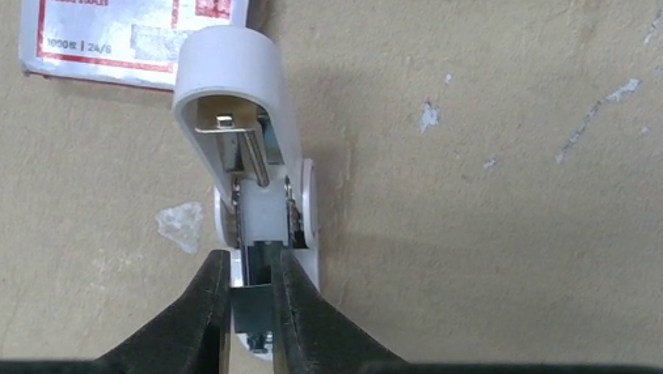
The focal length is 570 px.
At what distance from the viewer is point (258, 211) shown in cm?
16.1

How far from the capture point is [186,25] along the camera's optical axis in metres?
0.159

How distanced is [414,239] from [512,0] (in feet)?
0.246

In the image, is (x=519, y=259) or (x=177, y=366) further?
(x=519, y=259)

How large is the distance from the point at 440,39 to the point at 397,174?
0.041 meters

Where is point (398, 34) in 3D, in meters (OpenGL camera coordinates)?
(0.019, 0.045, -0.173)

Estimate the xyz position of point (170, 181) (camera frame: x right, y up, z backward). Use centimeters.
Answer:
(-5.3, 0.2, -18.2)

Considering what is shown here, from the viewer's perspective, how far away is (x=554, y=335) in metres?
0.184

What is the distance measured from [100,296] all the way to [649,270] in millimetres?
175

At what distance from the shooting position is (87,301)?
0.189 metres

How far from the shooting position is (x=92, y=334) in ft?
0.627

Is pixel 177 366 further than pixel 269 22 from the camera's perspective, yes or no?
No

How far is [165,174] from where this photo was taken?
18.2 centimetres

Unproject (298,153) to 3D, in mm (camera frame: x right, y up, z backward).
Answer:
(-9, 9, -148)

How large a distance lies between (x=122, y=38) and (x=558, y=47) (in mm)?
125

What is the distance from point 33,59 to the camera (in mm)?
161

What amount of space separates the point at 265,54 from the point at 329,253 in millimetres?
85

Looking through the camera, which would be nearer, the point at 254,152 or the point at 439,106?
the point at 254,152

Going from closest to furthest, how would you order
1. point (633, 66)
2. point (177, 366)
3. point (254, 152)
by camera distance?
point (177, 366) → point (254, 152) → point (633, 66)

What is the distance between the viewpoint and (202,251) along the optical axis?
0.608 feet

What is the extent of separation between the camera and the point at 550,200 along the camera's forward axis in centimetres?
17.9

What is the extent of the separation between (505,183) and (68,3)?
0.140m

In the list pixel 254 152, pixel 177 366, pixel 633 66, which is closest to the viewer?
pixel 177 366
